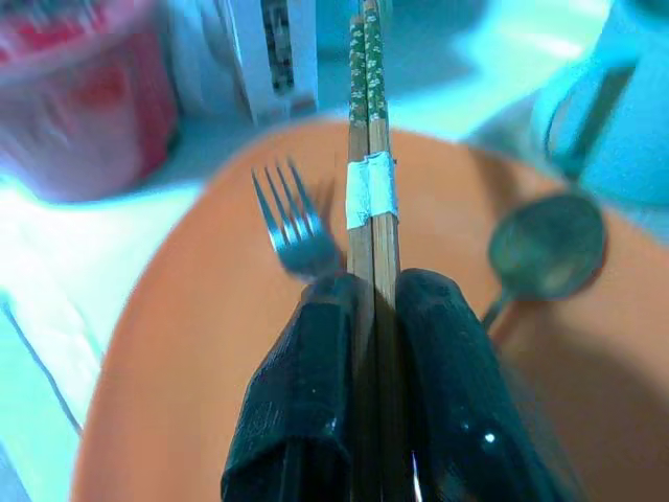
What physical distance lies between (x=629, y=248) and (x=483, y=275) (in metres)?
0.062

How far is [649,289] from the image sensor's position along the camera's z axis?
16.3 cm

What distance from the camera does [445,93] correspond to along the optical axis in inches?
10.64

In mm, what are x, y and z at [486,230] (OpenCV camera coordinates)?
(65, -9, 185)

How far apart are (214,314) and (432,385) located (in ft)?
0.394

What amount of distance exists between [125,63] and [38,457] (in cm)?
16.5

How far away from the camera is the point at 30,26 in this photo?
0.600ft

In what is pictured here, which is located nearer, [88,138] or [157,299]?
[157,299]

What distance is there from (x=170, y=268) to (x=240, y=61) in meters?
0.124

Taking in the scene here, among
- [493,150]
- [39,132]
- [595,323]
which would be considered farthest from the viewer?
[493,150]

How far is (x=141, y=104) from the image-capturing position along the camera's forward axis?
212mm

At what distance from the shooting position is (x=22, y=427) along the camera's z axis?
154 mm

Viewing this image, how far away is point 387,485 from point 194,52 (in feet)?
0.754

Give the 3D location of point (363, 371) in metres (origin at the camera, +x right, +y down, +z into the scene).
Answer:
(0.005, 0.023, 0.079)

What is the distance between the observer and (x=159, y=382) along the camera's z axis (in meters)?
0.148

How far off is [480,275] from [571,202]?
5.9 cm

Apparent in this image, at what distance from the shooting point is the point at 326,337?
6.8cm

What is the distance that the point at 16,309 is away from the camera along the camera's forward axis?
19.0 cm

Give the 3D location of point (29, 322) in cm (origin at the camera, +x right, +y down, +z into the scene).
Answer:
(-13.7, 3.2, 18.5)

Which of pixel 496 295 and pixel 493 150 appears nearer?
pixel 496 295

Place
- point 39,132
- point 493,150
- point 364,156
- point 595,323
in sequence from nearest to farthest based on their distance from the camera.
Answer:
point 364,156, point 595,323, point 39,132, point 493,150

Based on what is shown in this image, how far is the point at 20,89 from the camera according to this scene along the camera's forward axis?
17.4 cm

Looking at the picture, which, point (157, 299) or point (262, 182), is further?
point (262, 182)
